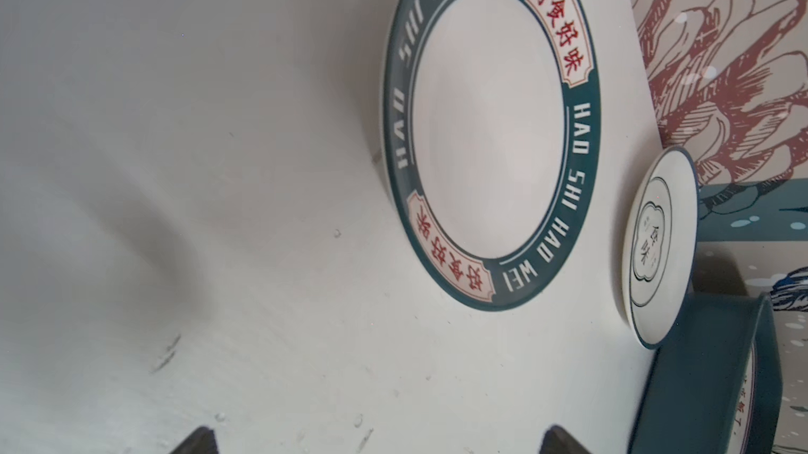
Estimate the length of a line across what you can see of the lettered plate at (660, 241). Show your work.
Actual span ≈ 17.4 cm
Edge pixels: (643, 345), (675, 147)
Apparent span = √((675 − 643)² + (345 − 147)²) = 201 px
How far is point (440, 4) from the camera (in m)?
0.16
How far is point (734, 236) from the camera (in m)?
0.41
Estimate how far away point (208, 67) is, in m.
0.12
